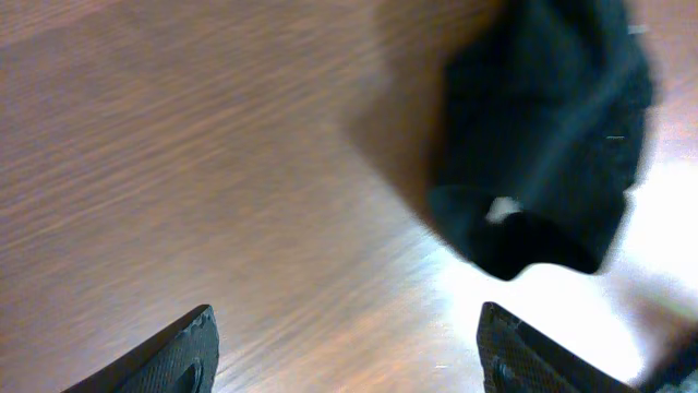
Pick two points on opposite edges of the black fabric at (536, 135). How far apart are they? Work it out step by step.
True size ≈ 16.3 cm
Opposite edges: (446, 122), (639, 151)
Size in pixels = sqrt((639 - 446)^2 + (151 - 122)^2) = 195 px
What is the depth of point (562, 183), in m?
0.27
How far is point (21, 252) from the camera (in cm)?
21.9
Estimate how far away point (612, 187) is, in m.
0.28
